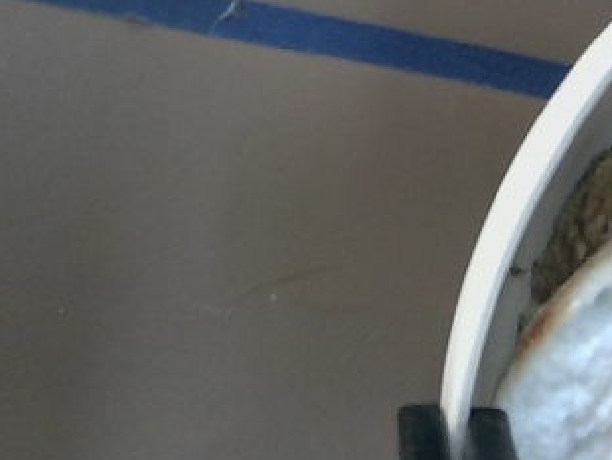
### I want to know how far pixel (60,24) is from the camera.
21.0 cm

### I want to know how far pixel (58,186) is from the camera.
22.1 cm

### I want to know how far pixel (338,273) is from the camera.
24.2 cm

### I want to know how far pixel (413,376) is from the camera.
25.5 cm

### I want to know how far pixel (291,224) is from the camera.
23.5 cm

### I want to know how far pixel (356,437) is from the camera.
25.7 cm

